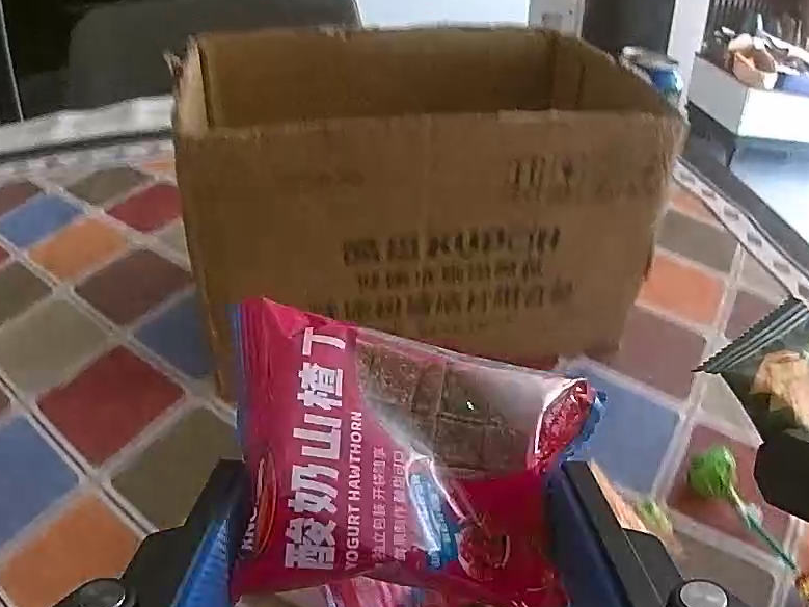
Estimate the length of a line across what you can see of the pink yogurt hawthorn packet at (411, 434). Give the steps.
Physical span ≈ 4.4 cm
Endpoints: (403, 585), (417, 342)
Span in the image = sqrt((417 - 403)^2 + (585 - 342)^2) = 243 px
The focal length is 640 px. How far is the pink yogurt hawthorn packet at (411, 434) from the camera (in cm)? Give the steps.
Distance = focal length * physical span / span in the image = 640 * 4.4 / 243 = 11.6 cm
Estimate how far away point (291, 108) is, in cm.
37.2
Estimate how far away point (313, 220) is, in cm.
26.2
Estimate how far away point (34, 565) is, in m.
0.239
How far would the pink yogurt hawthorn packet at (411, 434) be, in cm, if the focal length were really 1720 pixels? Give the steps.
Distance = focal length * physical span / span in the image = 1720 * 4.4 / 243 = 31.1 cm
